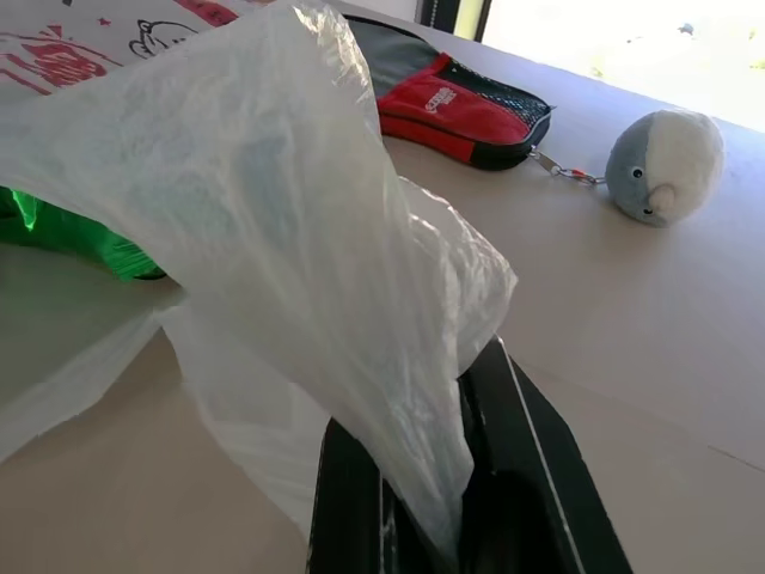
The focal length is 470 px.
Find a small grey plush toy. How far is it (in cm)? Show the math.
Pixel: (663, 162)
Endpoints: (621, 136), (708, 193)
Apparent span = √((708 − 621)² + (193 − 136)²) = 104 px
Actual span ≈ 6.9 cm
Distance = focal length × actual span / apparent span = 470 × 6.9 / 104 = 31.2 cm
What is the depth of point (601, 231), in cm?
33.0
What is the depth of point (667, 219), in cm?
32.9
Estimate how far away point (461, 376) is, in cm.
6.7
